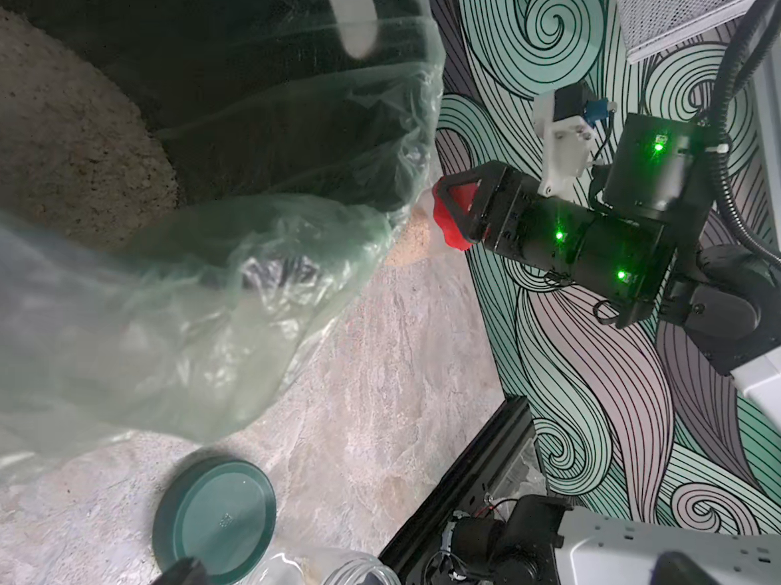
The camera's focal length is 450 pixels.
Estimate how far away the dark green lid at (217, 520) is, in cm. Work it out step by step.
Actual size ~ 8.3 cm
Edges: (162, 500), (270, 540)
Size in the image = sqrt((270 - 162)**2 + (540 - 500)**2) = 115 px
Depth = focal length * actual size / size in the image = 450 * 8.3 / 115 = 32.5 cm
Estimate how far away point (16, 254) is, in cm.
6.6
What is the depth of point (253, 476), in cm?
33.8
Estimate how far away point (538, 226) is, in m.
0.373
